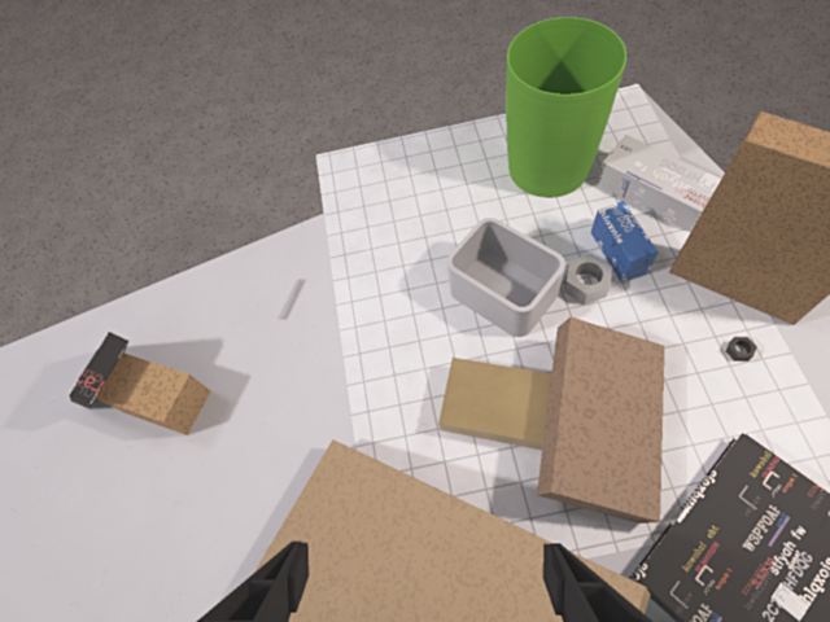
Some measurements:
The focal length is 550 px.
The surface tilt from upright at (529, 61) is 1 degree.
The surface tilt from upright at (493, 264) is 90 degrees.
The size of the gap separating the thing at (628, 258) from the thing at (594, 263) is 8 mm.
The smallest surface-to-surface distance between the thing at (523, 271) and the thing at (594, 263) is 6 mm.
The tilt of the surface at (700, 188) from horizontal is 0 degrees.
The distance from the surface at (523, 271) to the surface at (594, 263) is 66 mm.
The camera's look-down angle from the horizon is 62 degrees.
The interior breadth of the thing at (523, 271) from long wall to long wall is 60 mm.
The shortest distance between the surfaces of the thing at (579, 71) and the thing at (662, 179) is 9 mm.
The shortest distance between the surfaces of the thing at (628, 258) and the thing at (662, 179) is 33 mm.
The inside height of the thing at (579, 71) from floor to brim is 130 mm.
